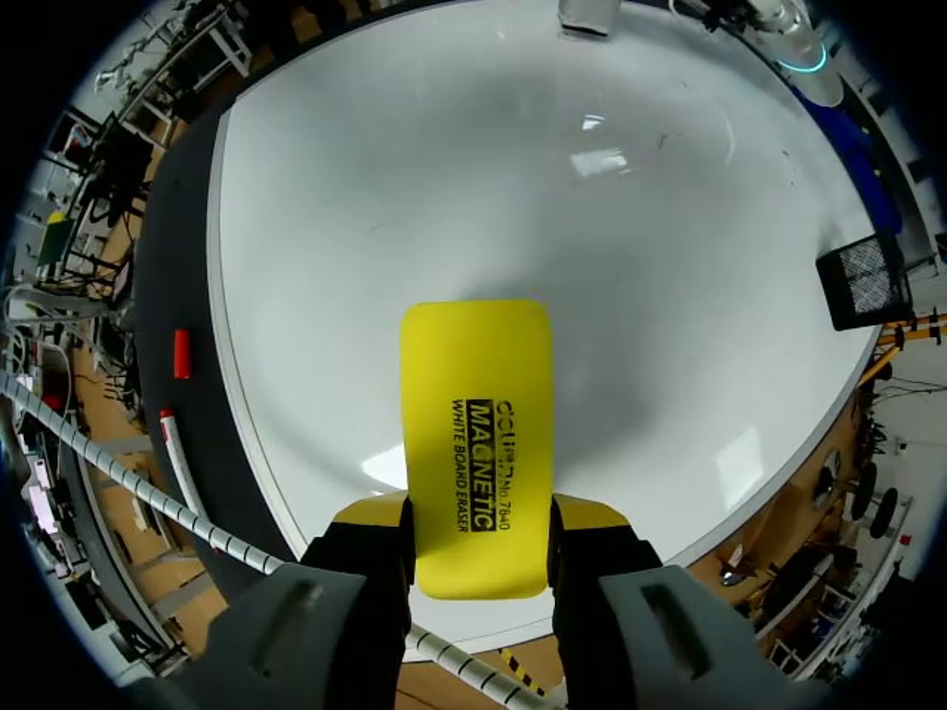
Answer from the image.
Not the length, the width: how wide is the yellow eraser at pixel (475,355)?
1.7 in
Estimate the distance from the camera to the yellow eraser at pixel (475,355).
3.6 in
